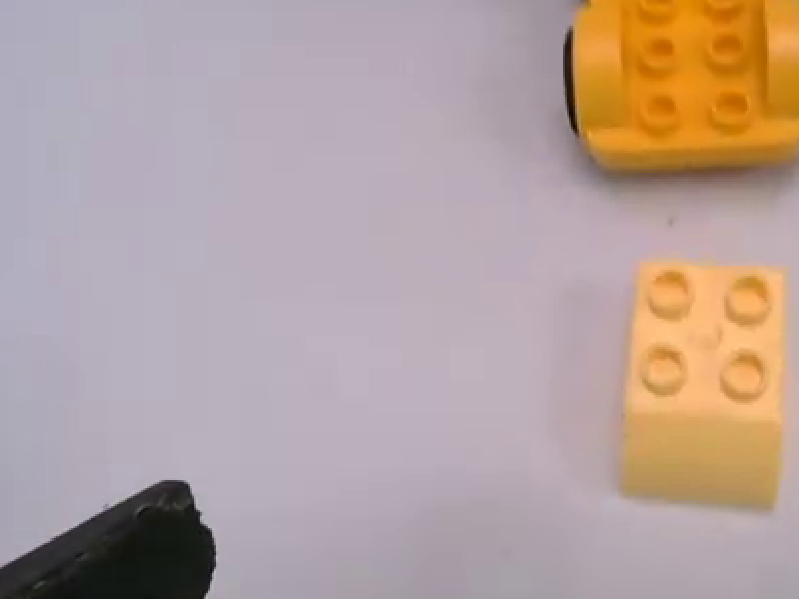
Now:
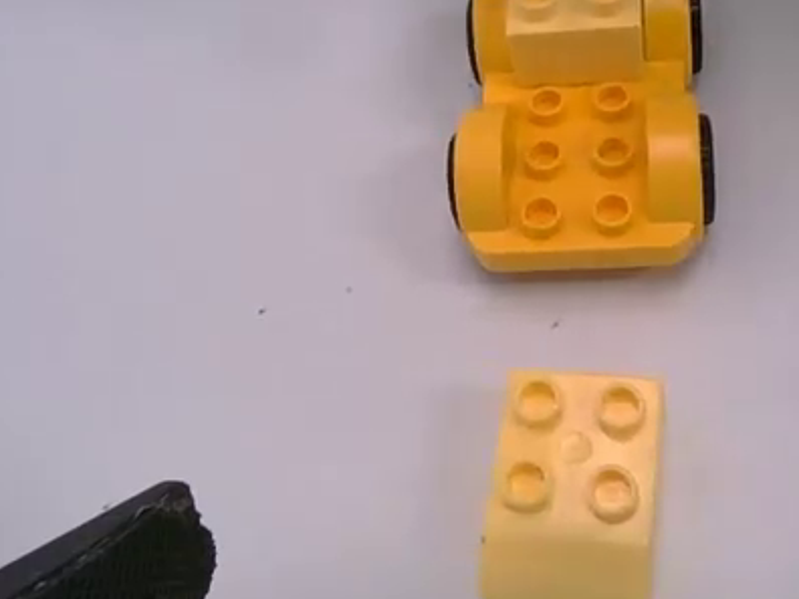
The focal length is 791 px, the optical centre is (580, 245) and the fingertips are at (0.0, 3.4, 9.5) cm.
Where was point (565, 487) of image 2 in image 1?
[700, 369]
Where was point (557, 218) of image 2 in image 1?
[677, 116]
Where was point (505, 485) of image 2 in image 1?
[643, 368]
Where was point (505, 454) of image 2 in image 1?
[641, 340]
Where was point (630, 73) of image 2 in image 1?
out of view
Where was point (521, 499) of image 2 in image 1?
[659, 380]
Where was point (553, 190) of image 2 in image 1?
[671, 88]
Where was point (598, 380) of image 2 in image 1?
[729, 271]
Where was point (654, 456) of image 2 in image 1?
[782, 342]
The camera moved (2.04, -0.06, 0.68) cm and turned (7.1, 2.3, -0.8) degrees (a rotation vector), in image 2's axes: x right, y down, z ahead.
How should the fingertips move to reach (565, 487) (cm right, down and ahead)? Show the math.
Match in image 1: (700, 369)
Lens distortion: small
Corrected for the turn = (700, 369) rotated by (-7.1, -2.3, 0.8) degrees = (668, 473)
Parallax in x = 668 − 565 = 103 px
Pixels from centre = 668 − 580 = 88 px
Depth = (focal length × move right − pixels from centre × move ahead) ÷ parallax = (791 × 2.04 − 88 × 0.68) ÷ 103 = (1613.64 − 59.84) ÷ 103 = 1553.8 ÷ 103 = 15.1 cm
Right of the camera = (x − centre x) × depth ÷ focal length = (565 − 580) × 15.1 ÷ 791 = -0.3 cm
Down from the camera = (y − centre y) × depth ÷ focal length = (487 − 245) × 15.1 ÷ 791 = 4.6 cm
Offset = (right, down, depth) − fingertips = (-0.3, 4.6, 15.1) − (0.0, 3.4, 9.5) = (-0.3, 1.2, 5.6) cm
Between the fingers? no
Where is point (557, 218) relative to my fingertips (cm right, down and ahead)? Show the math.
Match in image 1: (677, 116)
Lens distortion: small
Corrected for the turn = (677, 116) rotated by (-7.1, -2.3, 0.8) degrees = (645, 217)
Parallax in x = 645 − 557 = 88 px
Pixels from centre = 645 − 580 = 65 px
Depth = (focal length × move right − pixels from centre × move ahead) ÷ parallax = (791 × 2.04 − 65 × 0.68) ÷ 88 = (1613.64 − 44.2) ÷ 88 = 1569.44 ÷ 88 = 17.8 cm
Right of the camera = (x − centre x) × depth ÷ focal length = (557 − 580) × 17.8 ÷ 791 = -0.5 cm
Down from the camera = (y − centre y) × depth ÷ focal length = (218 − 245) × 17.8 ÷ 791 = -0.6 cm
Offset = (right, down, depth) − fingertips = (-0.5, -0.6, 17.8) − (0.0, 3.4, 9.5) = (-0.5, -4.0, 8.3) cm
Between the fingers? no
